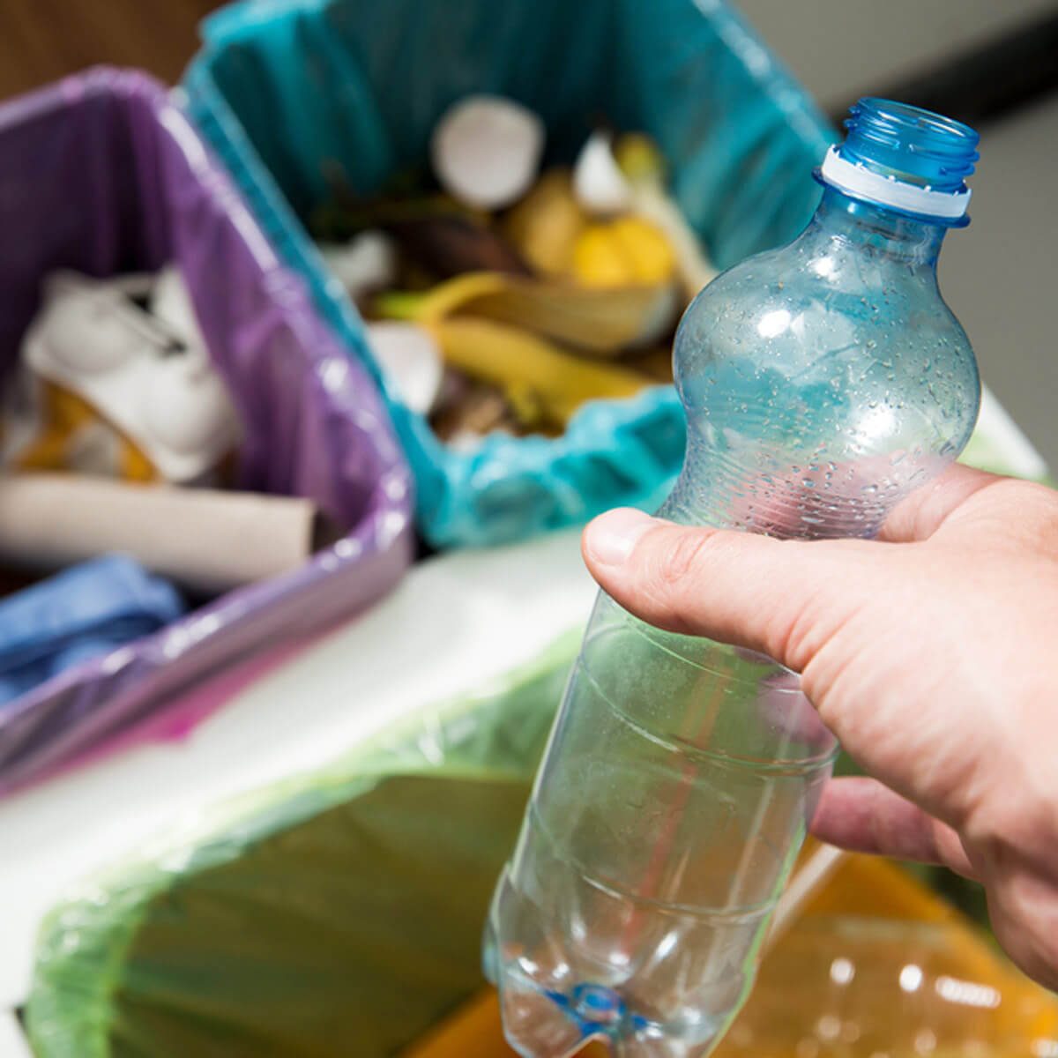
the bottle shoulder depth ... 400 mm.
depth to the bottle cap ring ... 365 mm.
the banana peel at (548, 308) to the bottle shoulder at (821, 314) dist ... 419 mm.
the blue bottle neck camera range ... 391 mm.
distance from camera to the banana peel at (548, 308) ... 811 mm.
depth excess of the spot at (772, 202) over the spot at (934, 365) ... 443 mm.
the spot at (1057, 628) depth ... 354 mm.
